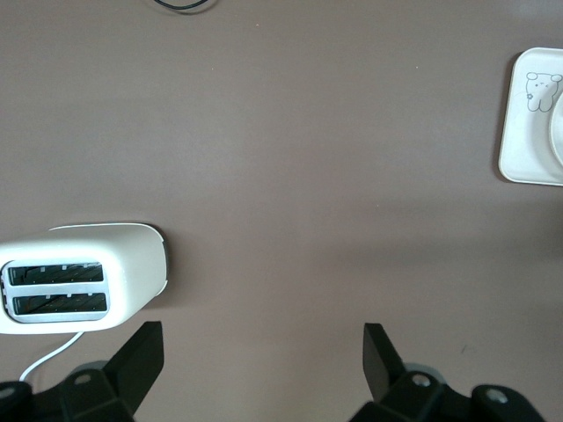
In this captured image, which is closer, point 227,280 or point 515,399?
point 515,399

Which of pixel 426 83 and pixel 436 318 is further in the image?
pixel 436 318

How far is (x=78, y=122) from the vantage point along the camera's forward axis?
1.908 ft

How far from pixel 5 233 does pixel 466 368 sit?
876mm

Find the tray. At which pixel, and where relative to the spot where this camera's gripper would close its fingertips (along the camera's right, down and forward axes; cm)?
[528,132], offset (42.9, -20.4, 41.6)

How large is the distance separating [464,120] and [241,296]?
0.496 meters

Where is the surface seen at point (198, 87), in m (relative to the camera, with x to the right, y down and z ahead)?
(-0.145, -0.215, 0.574)

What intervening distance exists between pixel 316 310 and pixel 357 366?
133mm

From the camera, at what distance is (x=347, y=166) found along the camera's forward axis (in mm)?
589

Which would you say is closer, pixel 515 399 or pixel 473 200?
pixel 515 399

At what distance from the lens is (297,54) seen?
568 mm

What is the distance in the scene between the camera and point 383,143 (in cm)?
58.5

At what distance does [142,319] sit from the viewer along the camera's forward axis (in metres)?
0.622

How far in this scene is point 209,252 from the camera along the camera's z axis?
60.7 cm

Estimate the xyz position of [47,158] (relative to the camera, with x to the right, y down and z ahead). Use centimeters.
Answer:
(-41.3, -9.8, 58.9)

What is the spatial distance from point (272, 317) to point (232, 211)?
0.206 metres

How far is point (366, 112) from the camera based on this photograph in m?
0.579

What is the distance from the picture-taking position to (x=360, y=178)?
1.942 ft
